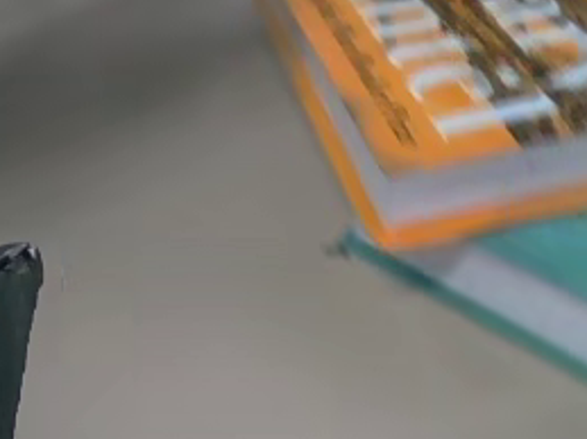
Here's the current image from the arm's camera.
the point at [390, 7] distance to camera = 11 in
the point at [563, 1] depth from viewpoint = 11 in
range to the point at [248, 55] = 14 in
measured depth of the point at [41, 82] = 13 in
